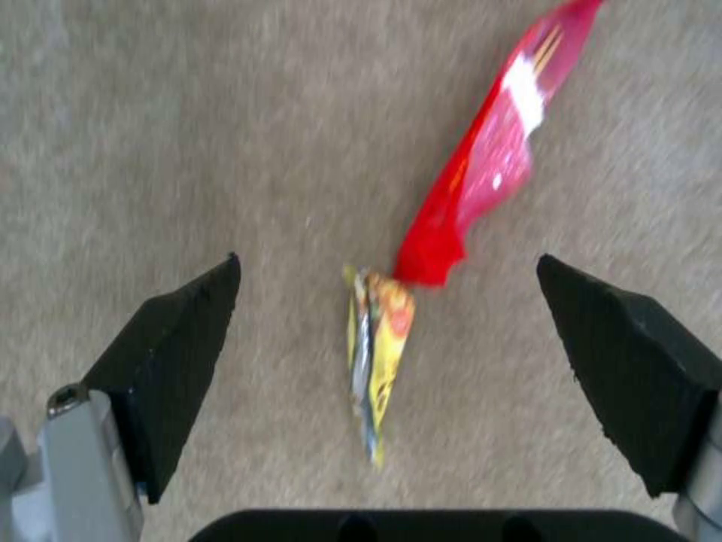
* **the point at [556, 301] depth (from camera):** 11.4 cm
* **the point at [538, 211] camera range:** 30.9 cm
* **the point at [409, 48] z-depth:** 29.6 cm
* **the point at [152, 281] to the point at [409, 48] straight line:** 23.9 cm
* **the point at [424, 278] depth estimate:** 29.5 cm
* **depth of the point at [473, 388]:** 30.2 cm
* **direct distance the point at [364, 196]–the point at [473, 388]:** 14.9 cm
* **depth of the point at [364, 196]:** 29.0 cm
